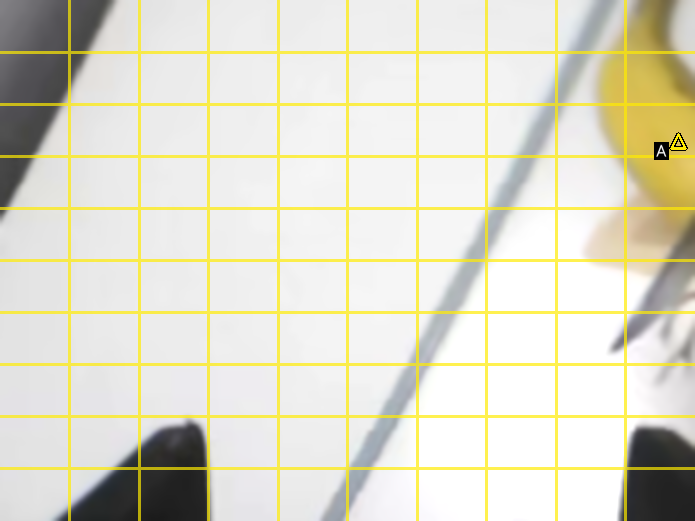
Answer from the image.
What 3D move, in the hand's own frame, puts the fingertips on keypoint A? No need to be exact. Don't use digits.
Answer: Right: three inches, up: zero inches, forward: seven inches
